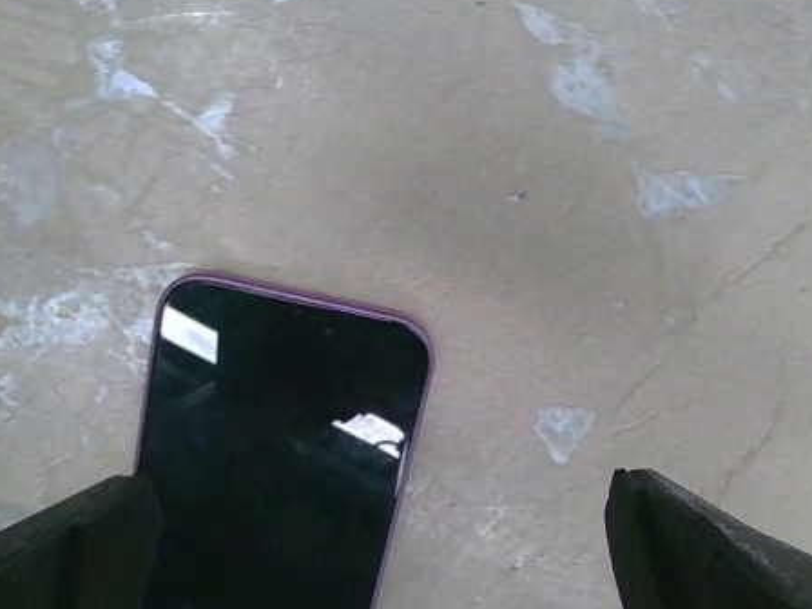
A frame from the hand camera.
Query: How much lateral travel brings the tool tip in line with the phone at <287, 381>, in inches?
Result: 1.1 inches to the left.
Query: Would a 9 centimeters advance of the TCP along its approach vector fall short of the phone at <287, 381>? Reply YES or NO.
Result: NO.
